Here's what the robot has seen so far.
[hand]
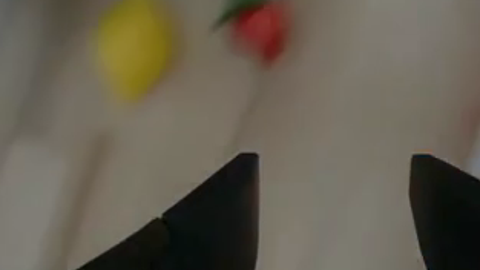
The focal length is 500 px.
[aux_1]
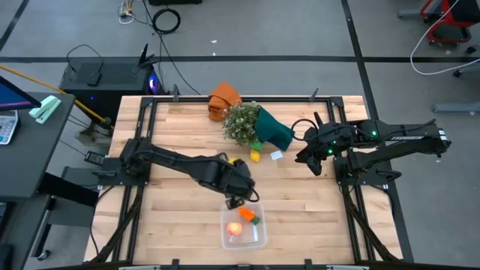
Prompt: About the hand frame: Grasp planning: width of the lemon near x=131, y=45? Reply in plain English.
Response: 0.048 m or so.

